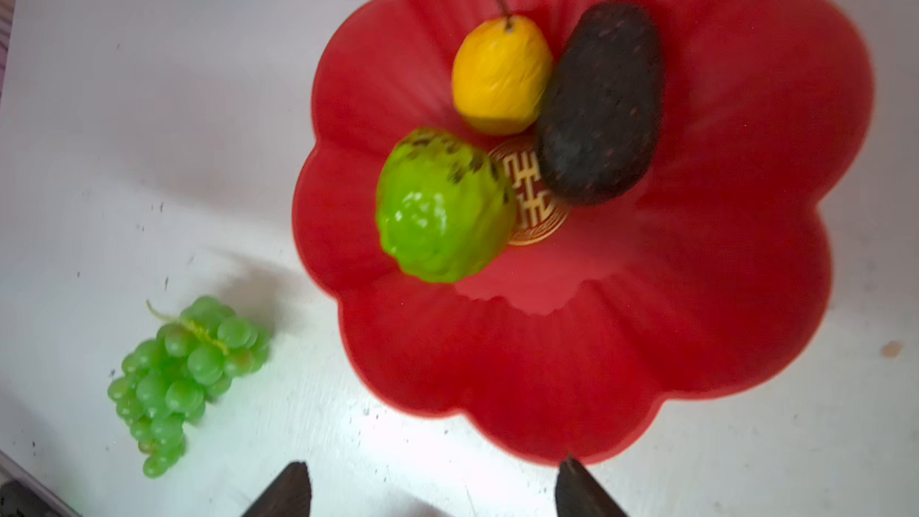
To centre the red scalloped fruit bowl seen at (669, 296) in the shot, which way should the camera pan, left or right?
A: right
B: left
A
If pixel rows were numbered from the bottom of the photo upward, which of the small yellow fruit seen at (503, 62) or the bumpy bright green fruit seen at (444, 191) would sit on a higher-numbered row?
A: the bumpy bright green fruit
B: the small yellow fruit
B
